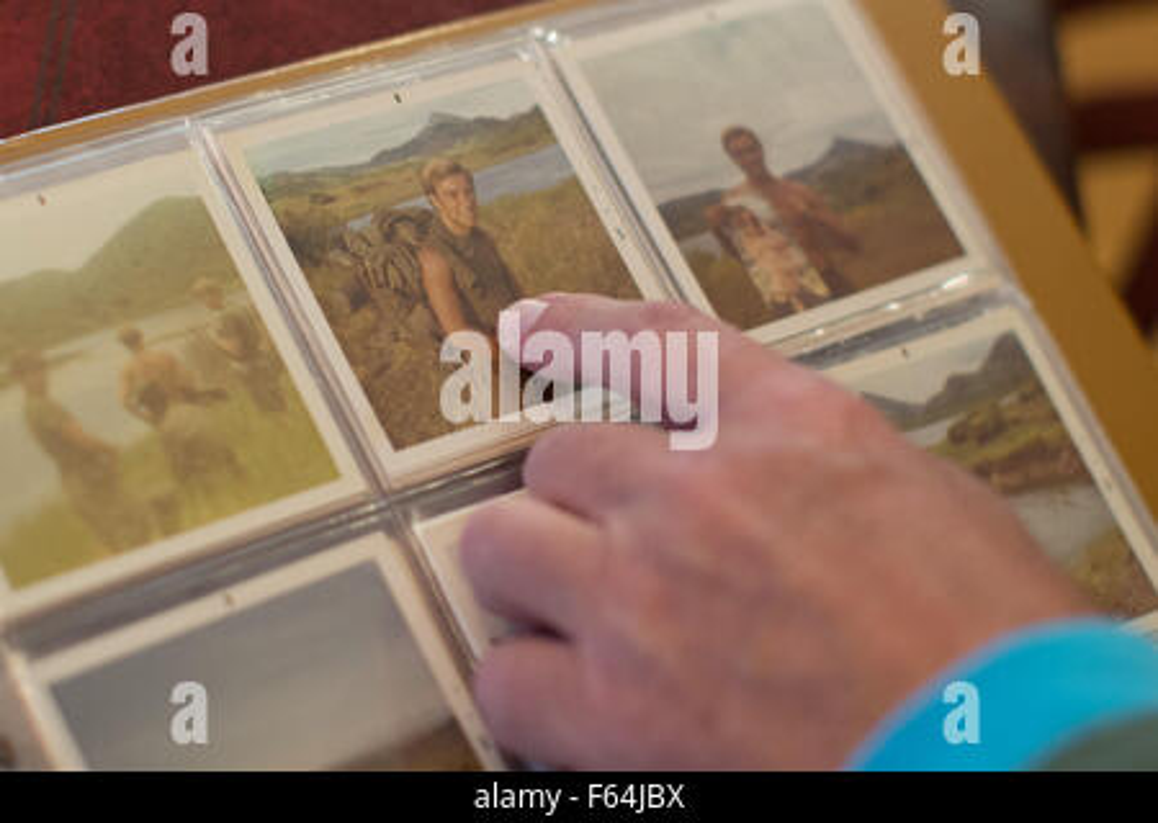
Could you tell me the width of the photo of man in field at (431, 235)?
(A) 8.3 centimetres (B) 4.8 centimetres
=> A
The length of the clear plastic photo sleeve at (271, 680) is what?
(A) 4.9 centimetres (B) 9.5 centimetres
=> B
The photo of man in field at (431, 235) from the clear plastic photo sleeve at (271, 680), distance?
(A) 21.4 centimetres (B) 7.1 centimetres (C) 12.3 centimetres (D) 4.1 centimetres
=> C
